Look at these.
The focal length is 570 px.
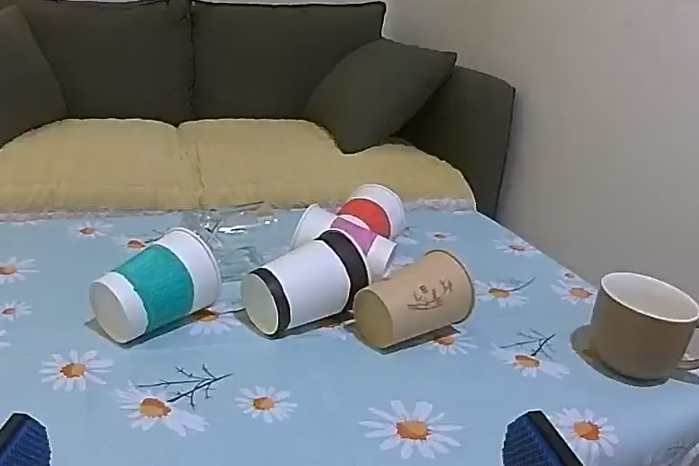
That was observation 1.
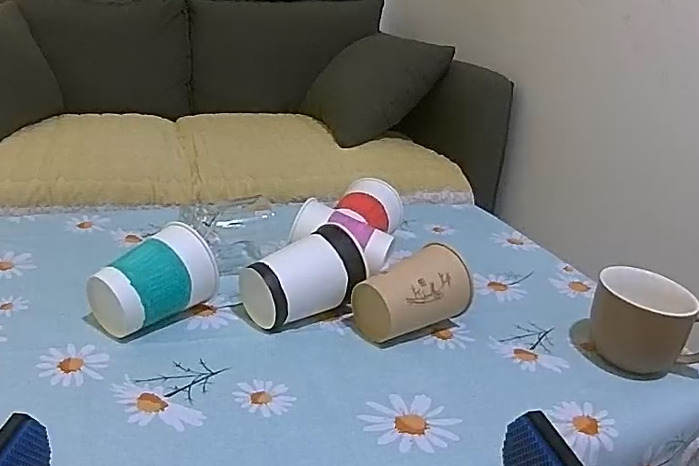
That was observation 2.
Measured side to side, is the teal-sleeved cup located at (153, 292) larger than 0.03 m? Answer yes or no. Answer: Yes
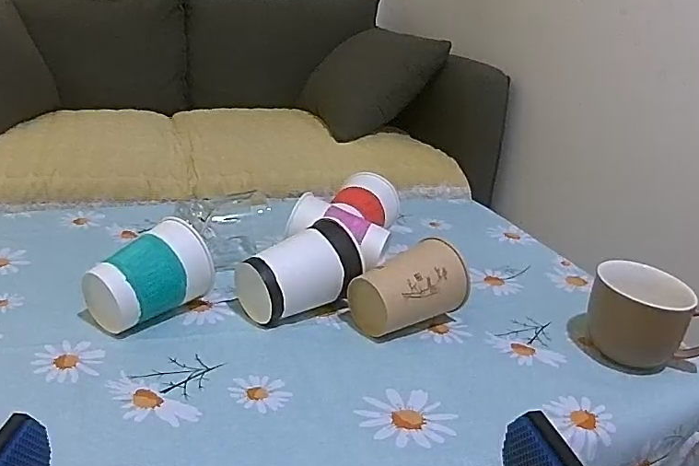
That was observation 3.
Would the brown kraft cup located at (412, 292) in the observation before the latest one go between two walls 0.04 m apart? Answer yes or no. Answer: No
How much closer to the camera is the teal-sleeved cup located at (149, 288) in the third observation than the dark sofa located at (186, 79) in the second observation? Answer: 1.040 m
